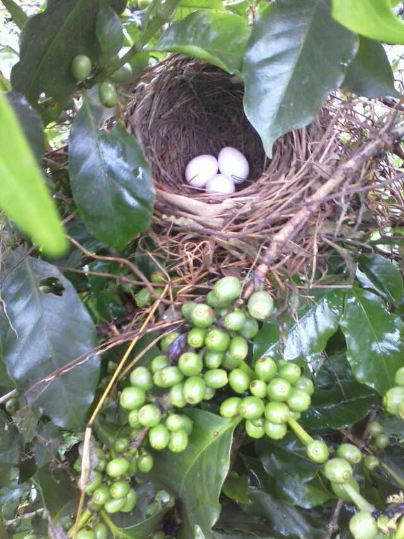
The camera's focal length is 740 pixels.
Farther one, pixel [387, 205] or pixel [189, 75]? Looks like pixel [189, 75].
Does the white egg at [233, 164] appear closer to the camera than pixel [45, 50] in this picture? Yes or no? No
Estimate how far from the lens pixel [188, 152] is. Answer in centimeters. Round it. I'd say 48 cm.
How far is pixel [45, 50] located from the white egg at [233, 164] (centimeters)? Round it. About 16 cm.
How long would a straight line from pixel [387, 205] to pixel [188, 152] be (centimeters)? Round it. About 16 cm.
